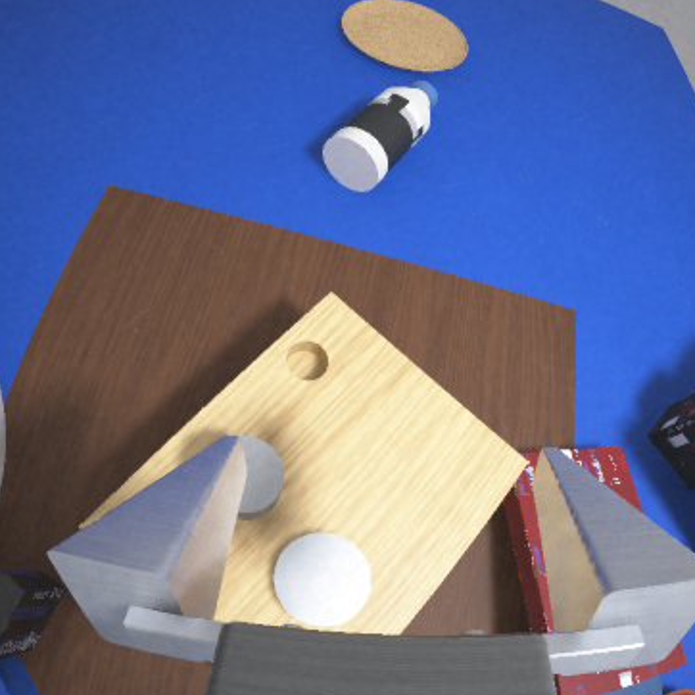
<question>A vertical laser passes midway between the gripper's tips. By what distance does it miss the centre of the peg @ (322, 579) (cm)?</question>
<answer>3.5 cm.</answer>
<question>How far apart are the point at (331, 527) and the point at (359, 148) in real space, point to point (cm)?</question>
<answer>27.4 cm.</answer>
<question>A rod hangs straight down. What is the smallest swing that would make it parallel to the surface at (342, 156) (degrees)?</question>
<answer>0 deg.</answer>
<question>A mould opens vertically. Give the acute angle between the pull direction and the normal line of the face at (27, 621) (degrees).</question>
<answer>90 deg.</answer>
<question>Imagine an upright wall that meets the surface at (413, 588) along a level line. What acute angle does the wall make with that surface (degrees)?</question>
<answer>90 deg.</answer>
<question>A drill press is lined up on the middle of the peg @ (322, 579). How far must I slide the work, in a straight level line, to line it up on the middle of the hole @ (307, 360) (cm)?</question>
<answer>12.0 cm.</answer>
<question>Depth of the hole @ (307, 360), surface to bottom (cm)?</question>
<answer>1.5 cm.</answer>
